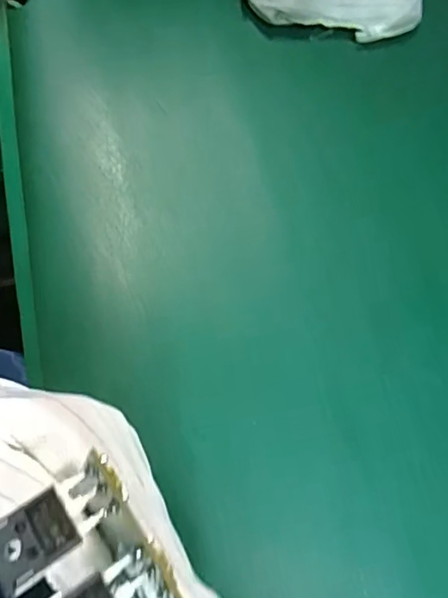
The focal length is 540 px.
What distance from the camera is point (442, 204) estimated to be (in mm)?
546

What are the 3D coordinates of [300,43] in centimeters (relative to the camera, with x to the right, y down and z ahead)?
(5.4, -17.9, 37.1)

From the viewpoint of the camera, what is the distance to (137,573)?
0.139m

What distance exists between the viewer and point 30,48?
36.9cm

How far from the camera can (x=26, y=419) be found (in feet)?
0.664

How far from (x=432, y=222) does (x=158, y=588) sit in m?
0.484

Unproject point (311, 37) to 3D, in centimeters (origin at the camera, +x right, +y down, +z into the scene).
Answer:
(6.0, -18.1, 36.5)

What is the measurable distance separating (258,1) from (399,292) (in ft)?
1.007

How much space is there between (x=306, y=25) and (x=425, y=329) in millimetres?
312

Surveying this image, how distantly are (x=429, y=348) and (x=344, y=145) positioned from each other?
0.213 metres

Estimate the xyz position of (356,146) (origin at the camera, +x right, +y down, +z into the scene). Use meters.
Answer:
(0.115, -0.134, 0.472)

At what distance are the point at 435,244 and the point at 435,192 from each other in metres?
0.051

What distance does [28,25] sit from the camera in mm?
370

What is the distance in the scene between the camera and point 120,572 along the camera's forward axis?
0.138m

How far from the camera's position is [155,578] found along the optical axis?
14.0 cm

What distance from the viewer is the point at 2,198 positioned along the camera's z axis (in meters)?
0.609

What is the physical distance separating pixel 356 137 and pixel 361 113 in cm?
2.1

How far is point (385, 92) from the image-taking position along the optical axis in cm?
46.8
